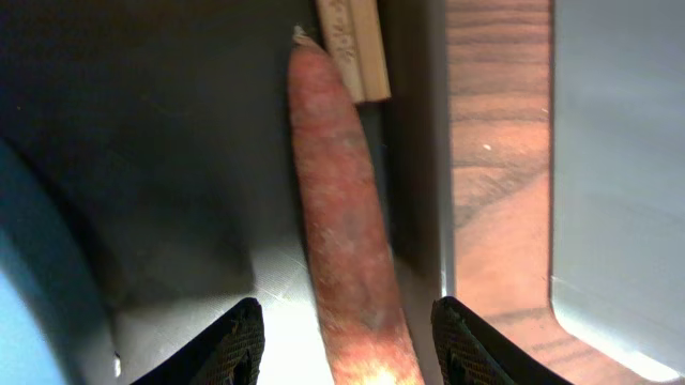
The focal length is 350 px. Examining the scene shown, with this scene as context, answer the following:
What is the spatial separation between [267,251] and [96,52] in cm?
6.6

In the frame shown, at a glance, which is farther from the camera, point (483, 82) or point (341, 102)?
point (483, 82)

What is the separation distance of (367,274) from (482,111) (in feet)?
0.22

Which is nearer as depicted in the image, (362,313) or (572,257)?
(362,313)

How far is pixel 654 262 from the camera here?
0.338 ft

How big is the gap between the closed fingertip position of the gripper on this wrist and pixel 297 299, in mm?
20

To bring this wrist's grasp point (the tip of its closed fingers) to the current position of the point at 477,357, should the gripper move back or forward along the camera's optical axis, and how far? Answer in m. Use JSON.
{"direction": "back", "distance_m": 0.029}

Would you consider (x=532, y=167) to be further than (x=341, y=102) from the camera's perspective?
Yes

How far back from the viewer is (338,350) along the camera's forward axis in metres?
0.09

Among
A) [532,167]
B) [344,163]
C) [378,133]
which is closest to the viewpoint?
[344,163]

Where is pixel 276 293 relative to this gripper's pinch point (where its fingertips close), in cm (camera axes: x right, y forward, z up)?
(-2.0, 1.2, 0.3)

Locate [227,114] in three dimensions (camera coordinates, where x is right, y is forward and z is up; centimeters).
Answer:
(-3.1, 9.2, 2.1)

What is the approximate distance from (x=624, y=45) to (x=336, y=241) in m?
0.10

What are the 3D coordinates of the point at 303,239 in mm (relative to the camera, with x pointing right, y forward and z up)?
(-13, 106, -14)

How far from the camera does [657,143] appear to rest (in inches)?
3.77

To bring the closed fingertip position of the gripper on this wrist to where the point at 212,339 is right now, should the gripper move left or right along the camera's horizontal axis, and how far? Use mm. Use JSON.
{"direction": "left", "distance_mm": 25}

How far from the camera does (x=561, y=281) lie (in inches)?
5.32

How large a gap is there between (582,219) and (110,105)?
15.0 centimetres

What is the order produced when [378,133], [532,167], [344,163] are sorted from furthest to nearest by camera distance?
1. [532,167]
2. [378,133]
3. [344,163]

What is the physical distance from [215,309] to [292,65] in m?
0.07

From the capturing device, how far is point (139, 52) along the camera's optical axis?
3.31 inches

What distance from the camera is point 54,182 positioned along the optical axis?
85mm

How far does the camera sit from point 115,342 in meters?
0.10

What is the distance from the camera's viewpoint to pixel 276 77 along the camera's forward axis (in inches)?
3.68

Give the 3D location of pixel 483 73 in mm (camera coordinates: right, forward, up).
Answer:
(44, 111, 38)

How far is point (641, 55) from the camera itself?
0.311ft
